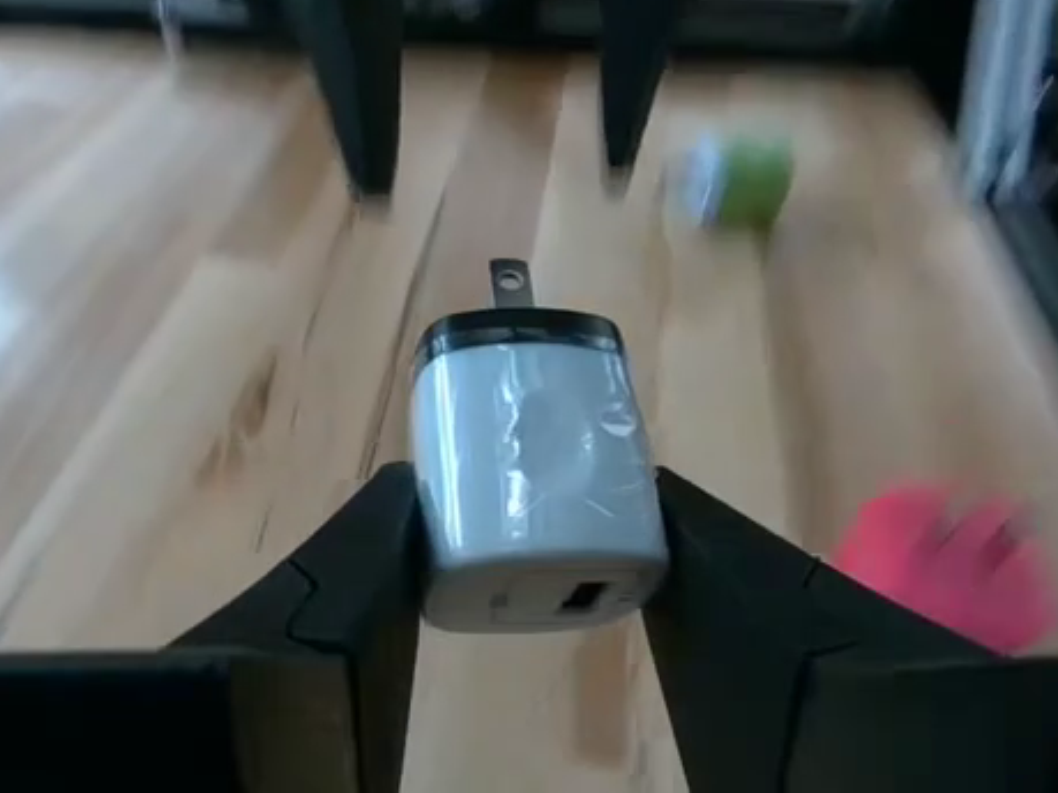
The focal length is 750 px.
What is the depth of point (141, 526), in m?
0.218
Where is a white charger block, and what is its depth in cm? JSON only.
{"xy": [535, 473], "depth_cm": 8.3}
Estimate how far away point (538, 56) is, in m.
0.429
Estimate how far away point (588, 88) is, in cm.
40.0
